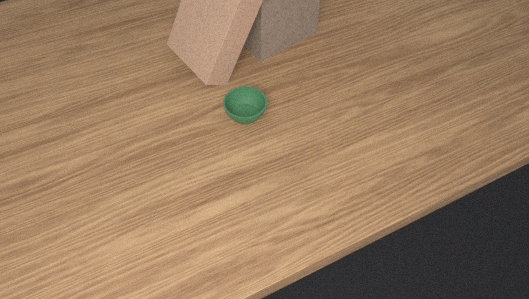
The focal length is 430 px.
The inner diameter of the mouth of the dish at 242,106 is 5.1 centimetres.
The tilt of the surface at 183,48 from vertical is 30°.
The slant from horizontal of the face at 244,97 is 63°.
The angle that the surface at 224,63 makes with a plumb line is 0°.
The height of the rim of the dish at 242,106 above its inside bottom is 2.1 centimetres.
